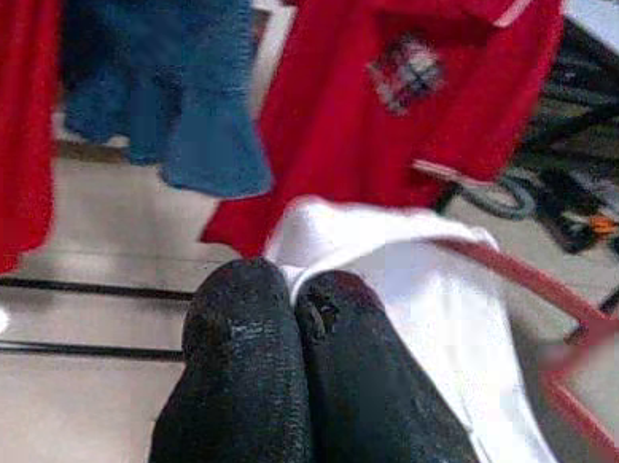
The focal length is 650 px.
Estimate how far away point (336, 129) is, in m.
0.866
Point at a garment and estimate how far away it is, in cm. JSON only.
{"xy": [414, 67], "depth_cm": 78.9}
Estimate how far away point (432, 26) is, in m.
0.751
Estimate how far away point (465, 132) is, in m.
0.766
